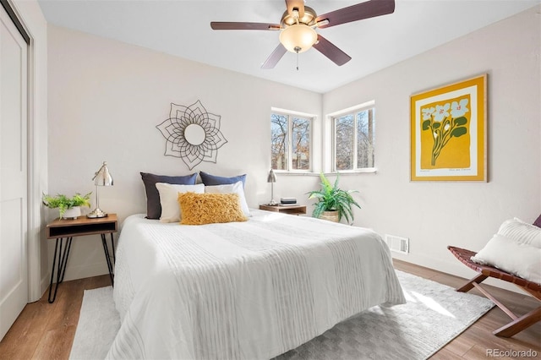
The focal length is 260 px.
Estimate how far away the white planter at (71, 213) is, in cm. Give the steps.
Edge pixels: (62, 214), (81, 214)
Real size ≈ 17.0 cm
Size in the image = 81 - 62 = 19 px
Depth = focal length · real size / size in the image = 260 · 17.0 / 19 = 232.6 cm
